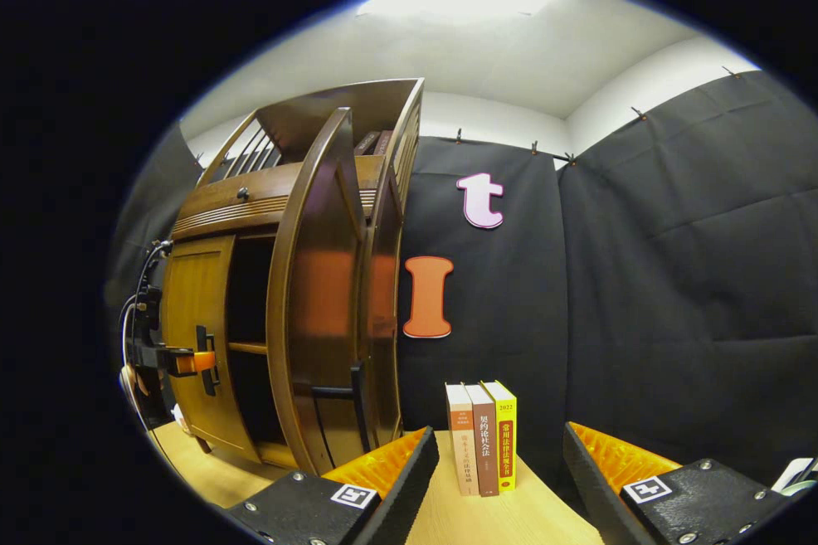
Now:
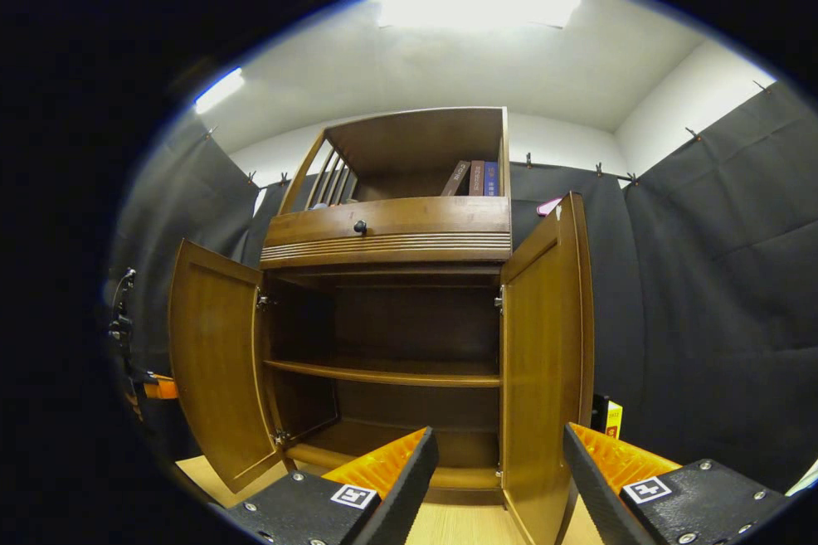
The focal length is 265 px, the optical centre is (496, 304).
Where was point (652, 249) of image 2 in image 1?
[581, 229]
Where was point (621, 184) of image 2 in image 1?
[557, 163]
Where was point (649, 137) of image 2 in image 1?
[599, 121]
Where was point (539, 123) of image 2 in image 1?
[486, 105]
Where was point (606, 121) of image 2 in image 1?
[559, 107]
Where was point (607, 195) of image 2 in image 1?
[539, 173]
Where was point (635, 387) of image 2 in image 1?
[557, 380]
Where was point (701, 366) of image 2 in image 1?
[631, 355]
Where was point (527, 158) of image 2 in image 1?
[457, 134]
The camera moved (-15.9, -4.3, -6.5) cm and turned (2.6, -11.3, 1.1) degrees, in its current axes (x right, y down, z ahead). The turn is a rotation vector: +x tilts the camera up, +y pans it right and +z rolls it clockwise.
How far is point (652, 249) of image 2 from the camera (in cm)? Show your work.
Match in image 1: (581, 229)
Lens distortion: too large to triangulate
Depth by eye ~ 108.9 cm
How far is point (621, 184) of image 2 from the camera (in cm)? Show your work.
Match in image 1: (557, 163)
Lens distortion: too large to triangulate
Depth by eye ~ 128.8 cm
